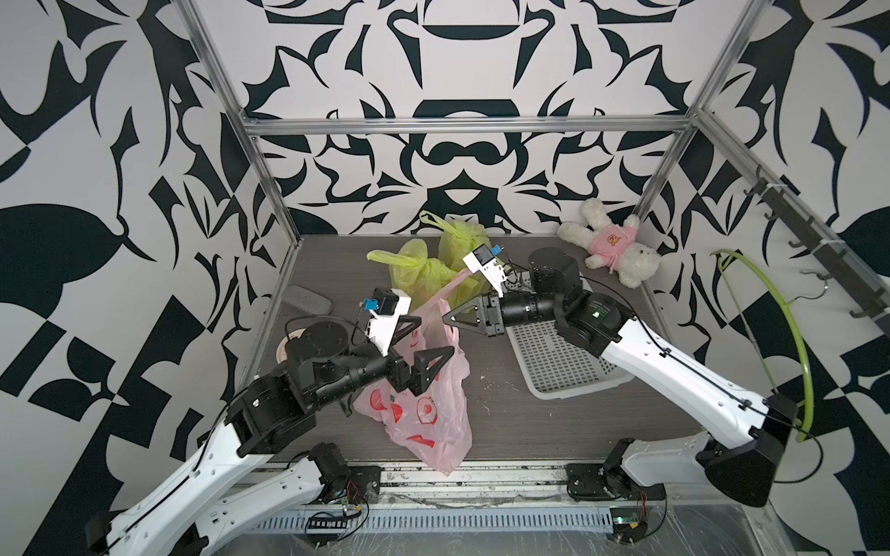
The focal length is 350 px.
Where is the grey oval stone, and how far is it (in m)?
(316, 306), 1.008 m
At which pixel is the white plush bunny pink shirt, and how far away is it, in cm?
(617, 249), 108.9 cm
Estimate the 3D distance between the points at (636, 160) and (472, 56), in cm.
57.6
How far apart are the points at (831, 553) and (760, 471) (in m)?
0.489
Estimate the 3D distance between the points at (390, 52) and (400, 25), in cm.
6.0
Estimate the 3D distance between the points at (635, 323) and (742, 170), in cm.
55.6
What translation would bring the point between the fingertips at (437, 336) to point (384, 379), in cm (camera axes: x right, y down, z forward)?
-7.5, 4.7, -7.6
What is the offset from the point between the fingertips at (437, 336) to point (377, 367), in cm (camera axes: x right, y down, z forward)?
-8.4, 2.8, -8.2
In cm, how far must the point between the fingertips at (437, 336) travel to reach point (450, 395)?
13.3
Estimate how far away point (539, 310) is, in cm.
55.2
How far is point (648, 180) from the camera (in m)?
1.106
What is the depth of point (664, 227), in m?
1.080
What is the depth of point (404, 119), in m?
0.952
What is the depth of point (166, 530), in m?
0.393
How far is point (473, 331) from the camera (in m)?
0.583
